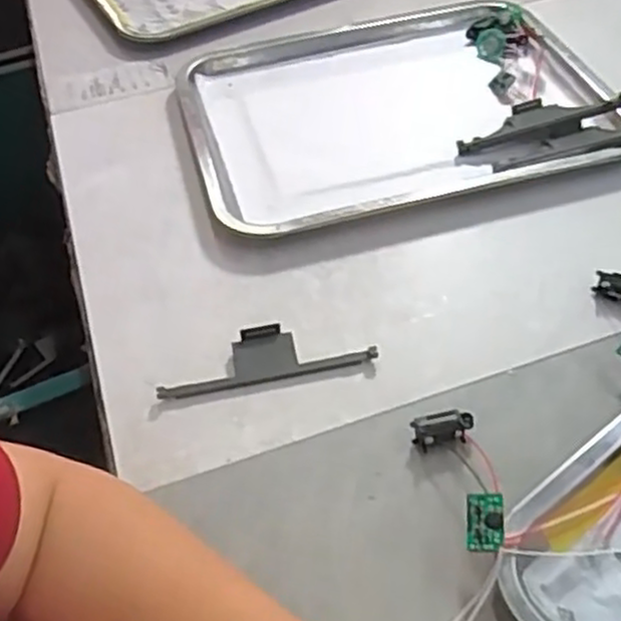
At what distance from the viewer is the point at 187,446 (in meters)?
0.452

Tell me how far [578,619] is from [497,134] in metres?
0.368

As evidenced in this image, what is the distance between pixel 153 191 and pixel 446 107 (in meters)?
0.262

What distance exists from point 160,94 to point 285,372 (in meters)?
0.341

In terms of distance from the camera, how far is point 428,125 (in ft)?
2.053

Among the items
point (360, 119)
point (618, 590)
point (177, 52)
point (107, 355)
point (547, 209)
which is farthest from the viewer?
point (177, 52)

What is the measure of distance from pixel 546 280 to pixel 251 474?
0.242 m

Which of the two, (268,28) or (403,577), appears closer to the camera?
(403,577)

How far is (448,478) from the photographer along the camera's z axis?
0.433 m

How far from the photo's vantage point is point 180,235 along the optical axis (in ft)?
1.853

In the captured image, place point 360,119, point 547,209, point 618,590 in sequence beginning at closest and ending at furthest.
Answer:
point 618,590, point 547,209, point 360,119

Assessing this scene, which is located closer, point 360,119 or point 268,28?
point 360,119

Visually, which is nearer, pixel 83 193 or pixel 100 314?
pixel 100 314

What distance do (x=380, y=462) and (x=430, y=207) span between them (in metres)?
0.212

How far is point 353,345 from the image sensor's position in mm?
487

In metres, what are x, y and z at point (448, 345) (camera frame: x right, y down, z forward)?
(0.089, 0.022, 0.493)

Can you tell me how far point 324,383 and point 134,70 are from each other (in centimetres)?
41.2

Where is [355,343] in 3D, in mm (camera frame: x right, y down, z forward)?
(29, 20, 487)

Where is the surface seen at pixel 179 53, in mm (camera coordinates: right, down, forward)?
(-131, -255, 717)

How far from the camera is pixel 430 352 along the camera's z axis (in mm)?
489

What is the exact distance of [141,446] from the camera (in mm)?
451

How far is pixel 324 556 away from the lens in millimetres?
406

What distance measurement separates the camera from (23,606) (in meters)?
0.342
